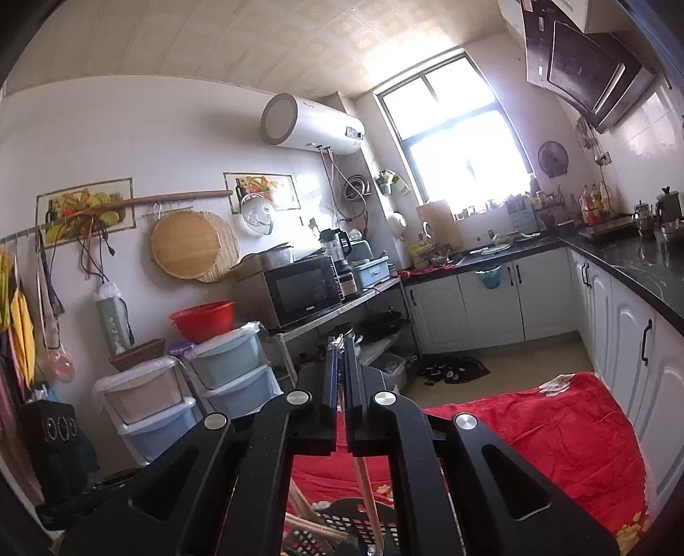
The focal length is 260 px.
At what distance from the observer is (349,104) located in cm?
228.8

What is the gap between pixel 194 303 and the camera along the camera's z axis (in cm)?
115.8

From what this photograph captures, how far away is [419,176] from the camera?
2.326m

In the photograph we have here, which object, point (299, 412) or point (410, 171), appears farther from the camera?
point (410, 171)

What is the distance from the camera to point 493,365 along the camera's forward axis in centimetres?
153.8

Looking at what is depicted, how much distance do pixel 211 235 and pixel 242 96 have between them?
51.42 inches

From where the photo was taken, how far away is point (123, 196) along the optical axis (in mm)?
936

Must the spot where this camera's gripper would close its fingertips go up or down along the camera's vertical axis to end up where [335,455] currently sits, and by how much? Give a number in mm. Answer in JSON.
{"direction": "down", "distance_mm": 359}

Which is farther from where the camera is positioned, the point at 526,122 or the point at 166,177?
the point at 526,122

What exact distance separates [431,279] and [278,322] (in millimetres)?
1188

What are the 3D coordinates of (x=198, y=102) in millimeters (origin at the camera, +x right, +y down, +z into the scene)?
(-988, -1251, 1321)

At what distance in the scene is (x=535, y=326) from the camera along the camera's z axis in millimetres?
1410

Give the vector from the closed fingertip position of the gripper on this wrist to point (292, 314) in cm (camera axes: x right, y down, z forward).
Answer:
(-21.0, 11.1, 103.1)

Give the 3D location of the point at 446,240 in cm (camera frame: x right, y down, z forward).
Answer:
(93.8, -36.1, 215.8)

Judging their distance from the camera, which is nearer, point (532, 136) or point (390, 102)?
point (532, 136)

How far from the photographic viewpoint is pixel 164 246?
3.473 ft

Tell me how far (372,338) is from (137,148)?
1944 millimetres

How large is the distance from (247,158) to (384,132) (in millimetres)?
1471

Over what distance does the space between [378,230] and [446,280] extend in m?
0.781

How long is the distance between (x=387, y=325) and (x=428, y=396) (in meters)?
0.582

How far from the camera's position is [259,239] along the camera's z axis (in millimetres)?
1546

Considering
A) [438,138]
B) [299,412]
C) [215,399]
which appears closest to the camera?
[299,412]

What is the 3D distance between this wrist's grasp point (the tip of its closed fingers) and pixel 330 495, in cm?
44.3

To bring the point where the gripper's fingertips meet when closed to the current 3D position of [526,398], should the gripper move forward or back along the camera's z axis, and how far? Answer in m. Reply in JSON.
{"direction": "forward", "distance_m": 0.299}

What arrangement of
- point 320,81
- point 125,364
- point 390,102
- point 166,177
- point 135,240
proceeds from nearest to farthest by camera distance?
1. point 125,364
2. point 135,240
3. point 166,177
4. point 320,81
5. point 390,102

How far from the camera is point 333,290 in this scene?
135.0 centimetres

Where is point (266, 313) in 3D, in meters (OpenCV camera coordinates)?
(-0.326, 0.143, 1.141)
